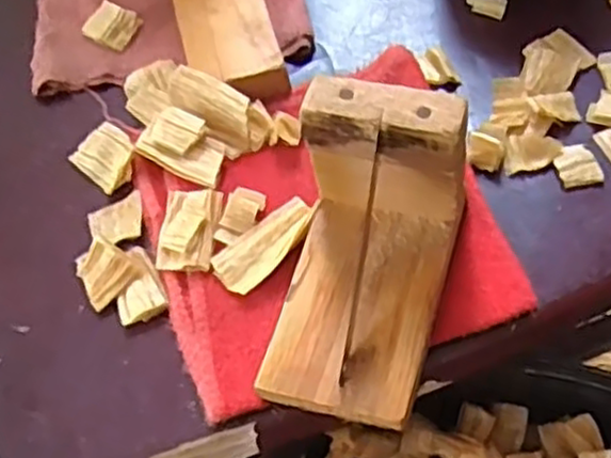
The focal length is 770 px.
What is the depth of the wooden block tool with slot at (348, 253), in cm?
30.0
